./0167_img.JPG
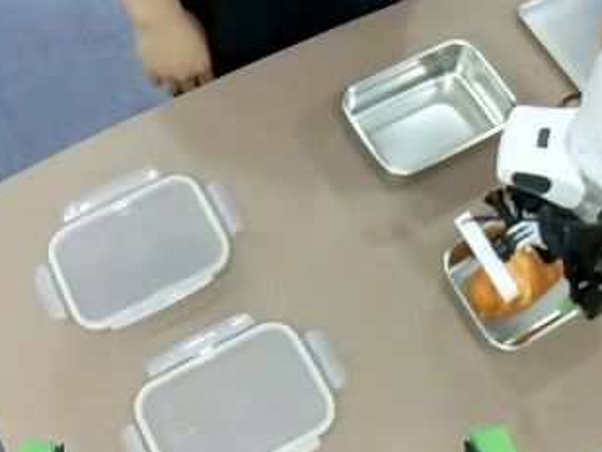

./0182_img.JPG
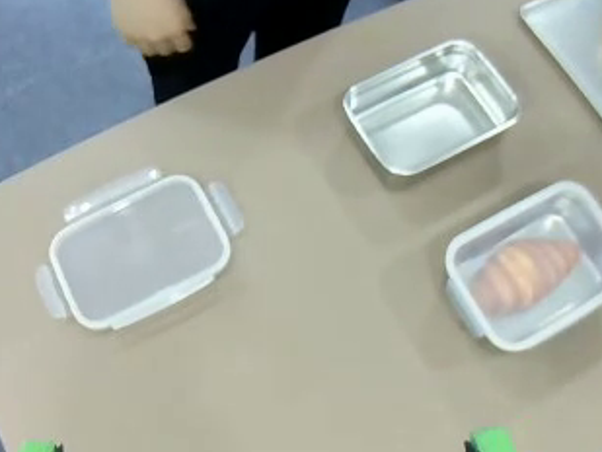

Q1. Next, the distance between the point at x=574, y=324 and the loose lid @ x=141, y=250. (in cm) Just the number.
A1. 48.4

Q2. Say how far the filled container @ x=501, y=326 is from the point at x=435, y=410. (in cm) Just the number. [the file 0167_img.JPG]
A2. 11.7

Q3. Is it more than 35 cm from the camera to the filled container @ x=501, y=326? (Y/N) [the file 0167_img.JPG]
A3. Y

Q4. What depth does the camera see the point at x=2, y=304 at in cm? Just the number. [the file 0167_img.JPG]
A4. 73.7

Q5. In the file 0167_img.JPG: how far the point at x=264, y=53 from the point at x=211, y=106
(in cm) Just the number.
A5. 16.3

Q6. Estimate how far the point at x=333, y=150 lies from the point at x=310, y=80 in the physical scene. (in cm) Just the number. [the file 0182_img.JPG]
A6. 10.1

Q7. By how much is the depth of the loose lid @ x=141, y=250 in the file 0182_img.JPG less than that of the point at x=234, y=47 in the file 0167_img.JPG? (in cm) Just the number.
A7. 17.7

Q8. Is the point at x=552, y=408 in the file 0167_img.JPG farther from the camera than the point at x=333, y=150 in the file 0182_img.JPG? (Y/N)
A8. N

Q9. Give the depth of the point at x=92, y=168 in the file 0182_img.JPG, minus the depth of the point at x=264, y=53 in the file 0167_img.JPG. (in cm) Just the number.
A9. -15.6

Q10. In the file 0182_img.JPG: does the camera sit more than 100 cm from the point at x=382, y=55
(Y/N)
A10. N

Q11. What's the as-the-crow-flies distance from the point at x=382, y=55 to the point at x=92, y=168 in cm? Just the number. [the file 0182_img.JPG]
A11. 38.1

